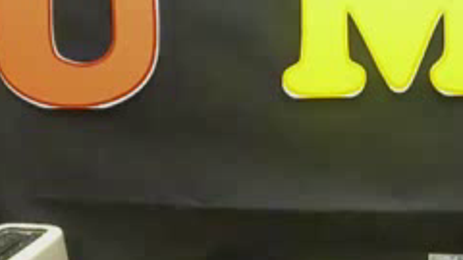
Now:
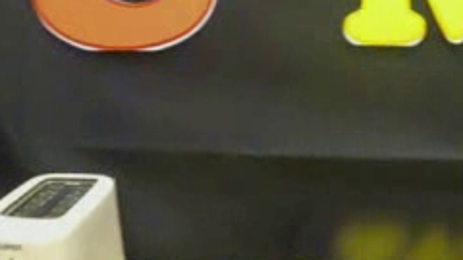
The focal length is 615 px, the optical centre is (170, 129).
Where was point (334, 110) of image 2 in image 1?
[280, 162]
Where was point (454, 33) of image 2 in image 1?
[397, 82]
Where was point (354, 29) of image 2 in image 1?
[293, 83]
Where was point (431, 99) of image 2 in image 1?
[377, 150]
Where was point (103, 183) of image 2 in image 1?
[51, 234]
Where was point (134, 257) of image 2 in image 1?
out of view
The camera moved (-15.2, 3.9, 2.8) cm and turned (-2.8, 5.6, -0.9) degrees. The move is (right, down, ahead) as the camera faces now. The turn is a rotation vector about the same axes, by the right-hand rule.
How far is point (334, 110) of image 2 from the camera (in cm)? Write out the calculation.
In image 1: (280, 162)
Lens distortion: too large to triangulate
Depth by eye: about 77.9 cm
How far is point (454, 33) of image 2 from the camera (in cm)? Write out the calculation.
In image 1: (397, 82)
Lens distortion: too large to triangulate
Depth by eye: about 73.9 cm
